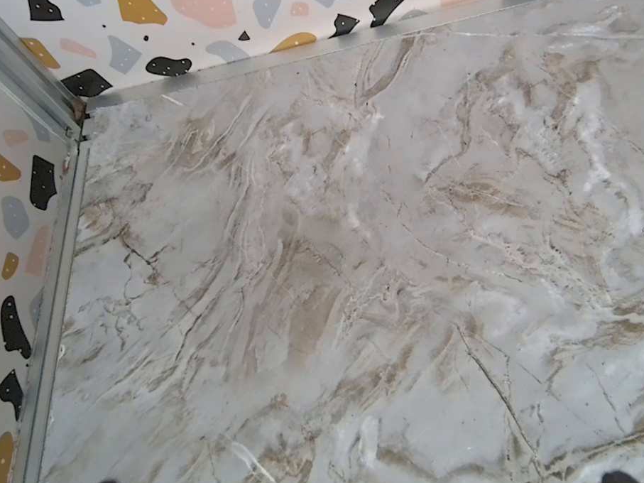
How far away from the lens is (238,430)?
35.5 centimetres

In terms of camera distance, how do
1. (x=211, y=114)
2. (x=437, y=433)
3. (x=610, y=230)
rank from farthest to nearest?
(x=211, y=114)
(x=610, y=230)
(x=437, y=433)

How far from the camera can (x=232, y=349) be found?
0.382 metres

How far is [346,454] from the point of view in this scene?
0.329m

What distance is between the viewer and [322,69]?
1.579 ft

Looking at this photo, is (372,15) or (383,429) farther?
(372,15)

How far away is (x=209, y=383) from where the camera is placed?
375 millimetres

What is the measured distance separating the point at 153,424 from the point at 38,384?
0.525 ft

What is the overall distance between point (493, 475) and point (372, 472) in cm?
7.8

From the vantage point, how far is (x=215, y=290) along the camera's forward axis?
40.7 centimetres

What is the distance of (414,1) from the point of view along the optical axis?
0.495 meters

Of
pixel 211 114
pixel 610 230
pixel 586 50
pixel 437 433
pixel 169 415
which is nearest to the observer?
pixel 437 433

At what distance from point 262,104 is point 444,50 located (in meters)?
0.185

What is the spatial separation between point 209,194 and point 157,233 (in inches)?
2.21

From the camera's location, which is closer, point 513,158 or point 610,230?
point 610,230

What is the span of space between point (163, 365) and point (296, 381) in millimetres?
110

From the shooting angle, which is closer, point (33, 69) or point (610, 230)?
point (610, 230)

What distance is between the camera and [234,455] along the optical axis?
1.145ft

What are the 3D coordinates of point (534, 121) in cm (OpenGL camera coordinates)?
(18.4, 9.6, -39.7)

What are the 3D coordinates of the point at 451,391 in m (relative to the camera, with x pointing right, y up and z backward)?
(0.090, -0.097, -0.328)

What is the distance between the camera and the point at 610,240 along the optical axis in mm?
340

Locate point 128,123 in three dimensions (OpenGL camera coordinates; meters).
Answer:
(-0.198, 0.115, -0.514)

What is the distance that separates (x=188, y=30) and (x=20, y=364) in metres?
0.341
